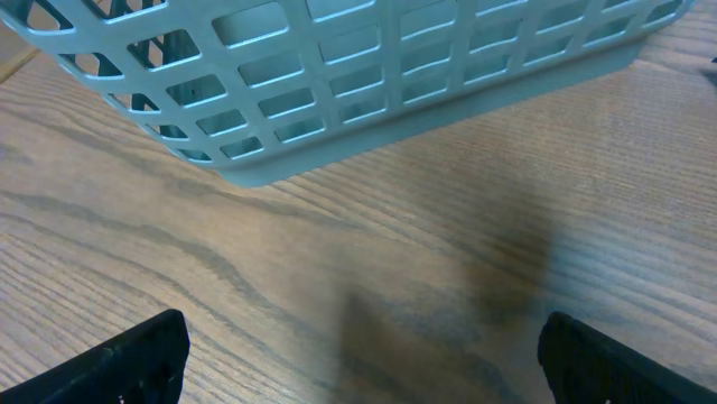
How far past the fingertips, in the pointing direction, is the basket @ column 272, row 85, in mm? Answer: The axial distance from the jaws to the basket @ column 272, row 85 is 98 millimetres.
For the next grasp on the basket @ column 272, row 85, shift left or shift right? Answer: Measured against the claw, the basket @ column 272, row 85 lies left.
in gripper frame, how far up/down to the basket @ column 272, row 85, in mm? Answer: The up/down offset of the basket @ column 272, row 85 from the tool axis, in the tool frame, is 48 millimetres up.
